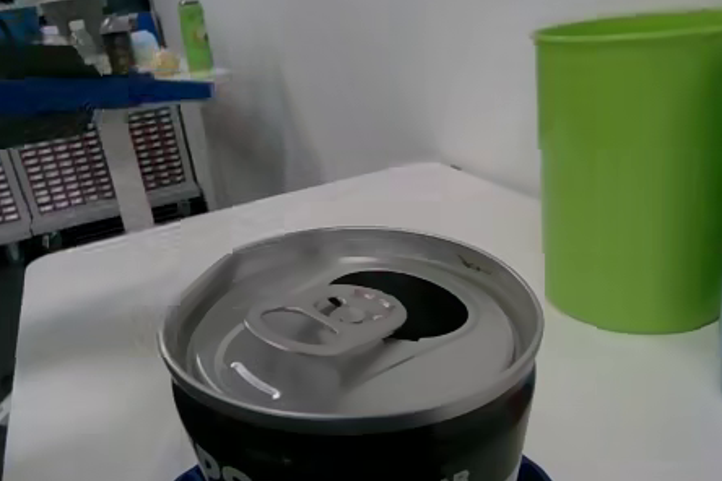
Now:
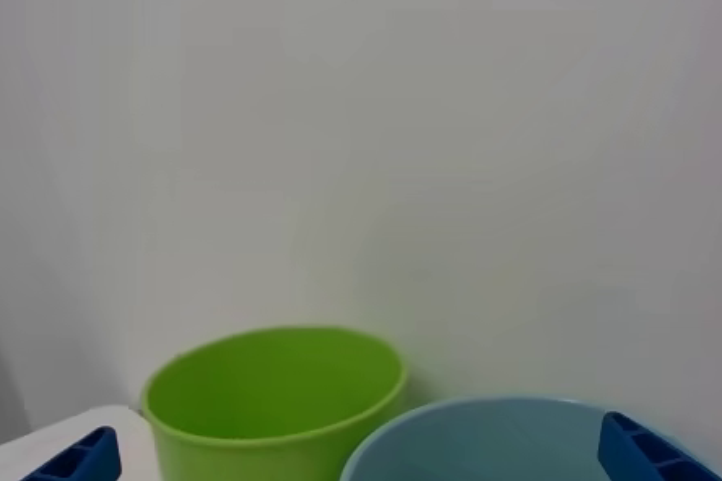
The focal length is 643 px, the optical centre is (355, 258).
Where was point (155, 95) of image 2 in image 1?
out of view
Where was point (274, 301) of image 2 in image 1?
[614, 12]
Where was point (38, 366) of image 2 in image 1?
[346, 150]
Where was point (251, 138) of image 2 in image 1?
out of view
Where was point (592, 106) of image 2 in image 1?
out of view
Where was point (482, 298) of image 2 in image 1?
out of view
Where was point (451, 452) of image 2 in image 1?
out of view
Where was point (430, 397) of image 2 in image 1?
out of view
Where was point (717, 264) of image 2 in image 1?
out of view
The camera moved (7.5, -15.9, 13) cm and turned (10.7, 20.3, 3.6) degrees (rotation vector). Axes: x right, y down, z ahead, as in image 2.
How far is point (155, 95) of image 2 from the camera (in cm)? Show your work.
Match in image 1: out of view, so can't triangulate
Depth by eye ≈ 62.1 cm
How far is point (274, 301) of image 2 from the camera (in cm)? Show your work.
Match in image 1: (614, 12)
Lens distortion: small
Without the rotation = (614, 12) rotated by (-10.7, -20.3, -3.6) degrees = (356, 147)
Shift in y = 147 - 301 = -154 px
Pixels from centre = 147 - 258 = -111 px
Depth = (focal length × move down - pixels from centre × move ahead) / shift = (643 × (-15.9) - (-111) × 13) / (-154) = (-10223.7 - (-1443)) / (-154) = -8780.7 / (-154) = 57.0 cm
